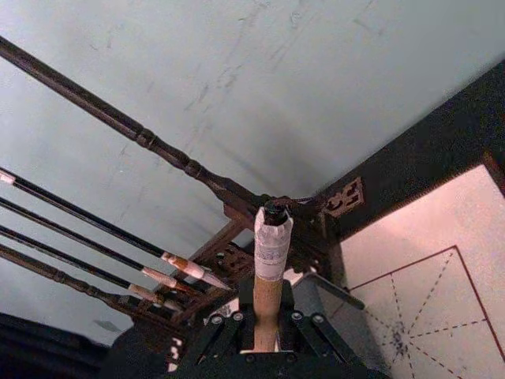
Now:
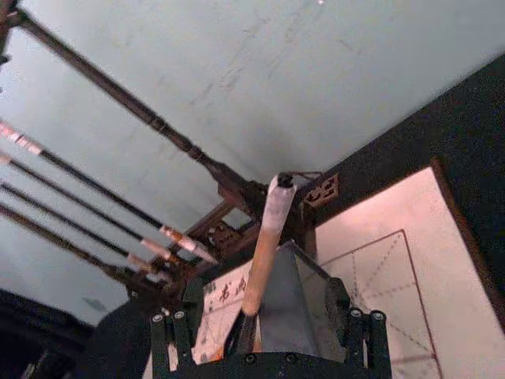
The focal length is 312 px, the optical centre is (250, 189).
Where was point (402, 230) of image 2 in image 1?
[455, 247]
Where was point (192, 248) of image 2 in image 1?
[199, 275]
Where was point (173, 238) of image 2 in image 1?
[177, 266]
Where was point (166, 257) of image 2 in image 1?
[172, 285]
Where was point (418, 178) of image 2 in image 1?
[468, 180]
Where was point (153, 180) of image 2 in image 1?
[153, 196]
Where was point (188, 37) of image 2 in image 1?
[177, 33]
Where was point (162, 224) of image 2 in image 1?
[163, 252]
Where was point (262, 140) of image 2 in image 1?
[270, 145]
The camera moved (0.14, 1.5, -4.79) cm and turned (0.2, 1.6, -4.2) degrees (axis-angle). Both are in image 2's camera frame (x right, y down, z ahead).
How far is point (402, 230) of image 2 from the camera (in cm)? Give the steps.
Match in image 1: (455, 247)
Lens distortion: small
Corrected for the turn = (455, 247) rotated by (-0.2, -1.6, 4.2) degrees = (438, 261)
Disparity in x = 438 − 402 = 36 px
Pixels from centre = 438 − 250 = 188 px
Depth = (focal length × move right − pixels from centre × move ahead) / disparity = (312 × 0.14 − 188 × (-4.79)) / 36 = (43.68 − (-900.52)) / 36 = 944.2 / 36 = 26.2 cm
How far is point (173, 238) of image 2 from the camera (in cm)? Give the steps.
Match in image 1: (177, 266)
Lens distortion: small
Corrected for the turn = (177, 266) rotated by (-0.2, -1.6, 4.2) degrees = (162, 262)
Disparity in y = 262 − 238 = 24 px
Pixels from centre = 262 − 189 = 73 px
Depth = (focal length × move down − pixels from centre × move ahead) / disparity = (312 × 1.5 − 73 × (-4.79)) / 24 = (468 − (-349.67)) / 24 = 817.67 / 24 = 34.1 cm
